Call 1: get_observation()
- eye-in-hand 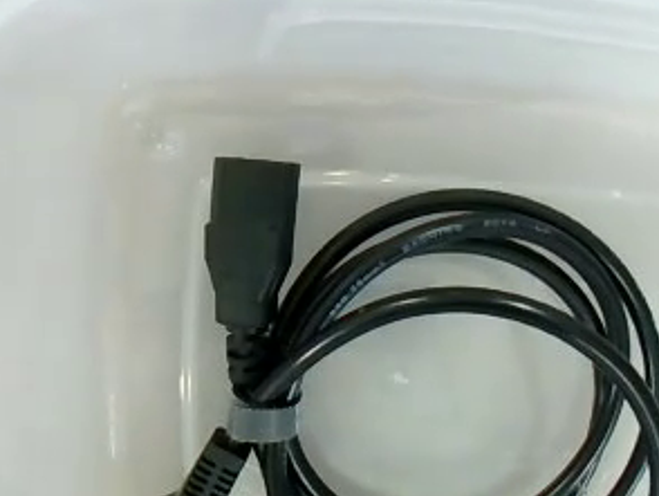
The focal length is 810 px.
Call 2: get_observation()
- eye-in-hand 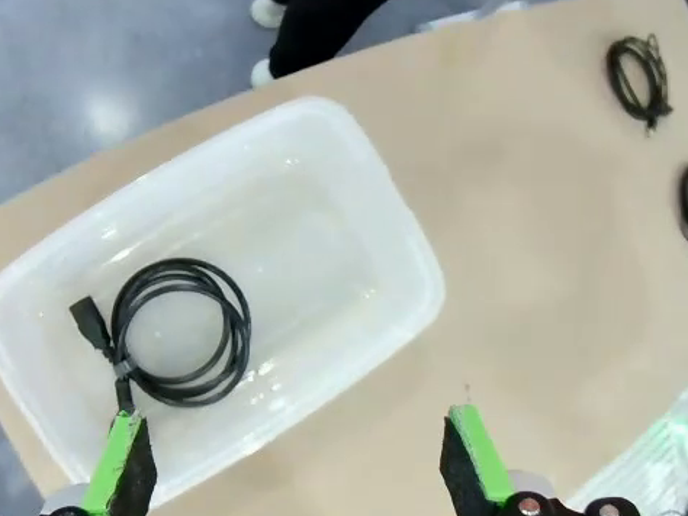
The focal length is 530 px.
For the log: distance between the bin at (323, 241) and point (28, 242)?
28.1 cm

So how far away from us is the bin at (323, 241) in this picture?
50.5 cm

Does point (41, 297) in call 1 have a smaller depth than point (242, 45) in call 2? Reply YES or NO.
YES

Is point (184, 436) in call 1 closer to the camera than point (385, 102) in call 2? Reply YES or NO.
YES

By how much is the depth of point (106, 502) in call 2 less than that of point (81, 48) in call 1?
6.9 cm

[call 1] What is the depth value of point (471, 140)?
23.2 cm

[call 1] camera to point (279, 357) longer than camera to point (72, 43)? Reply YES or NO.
YES

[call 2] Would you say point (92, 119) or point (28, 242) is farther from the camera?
Point (92, 119)

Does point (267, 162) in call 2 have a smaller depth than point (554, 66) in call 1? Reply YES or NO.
NO

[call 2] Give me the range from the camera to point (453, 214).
56.1 cm

